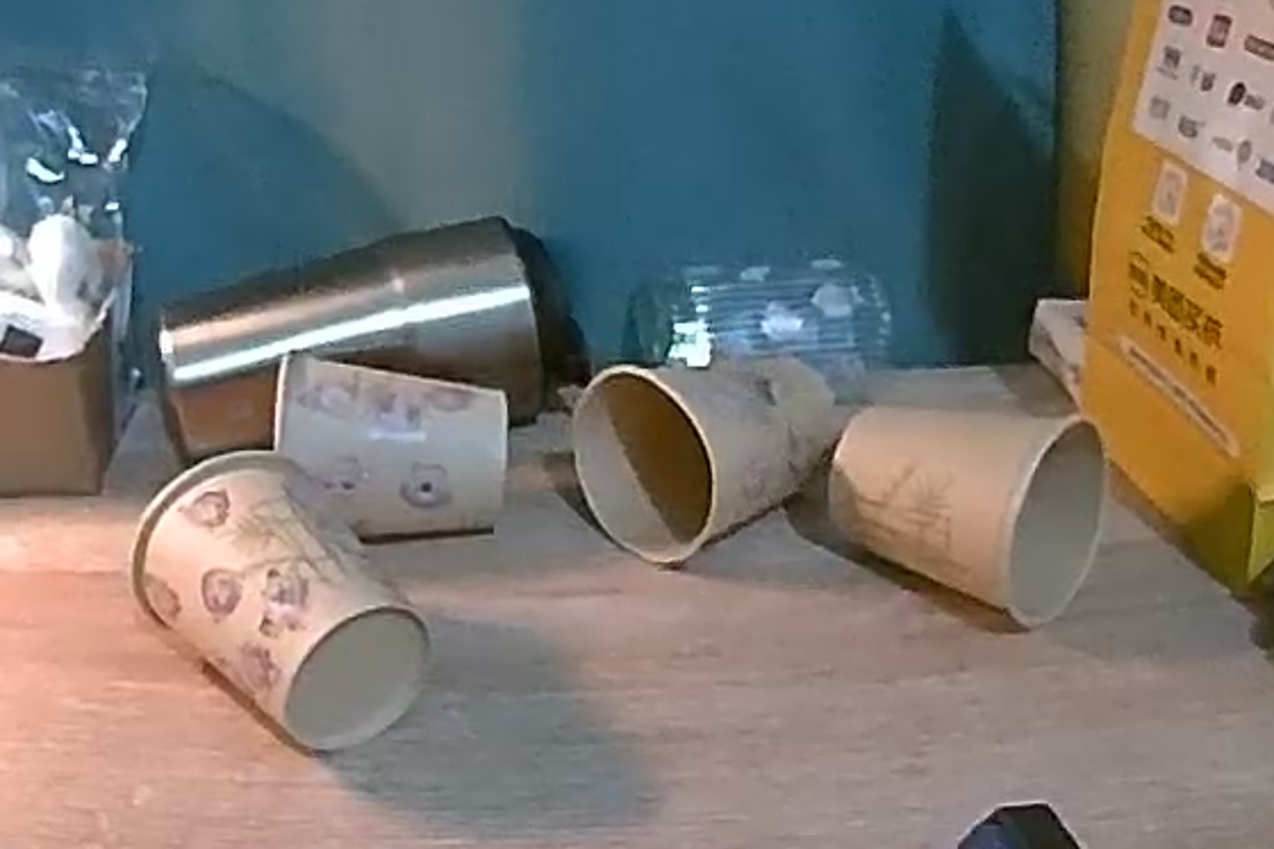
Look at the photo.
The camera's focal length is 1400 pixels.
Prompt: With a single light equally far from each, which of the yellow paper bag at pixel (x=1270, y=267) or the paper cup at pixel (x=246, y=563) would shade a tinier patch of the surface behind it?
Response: The paper cup.

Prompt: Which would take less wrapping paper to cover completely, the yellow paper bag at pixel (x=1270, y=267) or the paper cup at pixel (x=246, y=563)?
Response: The paper cup.

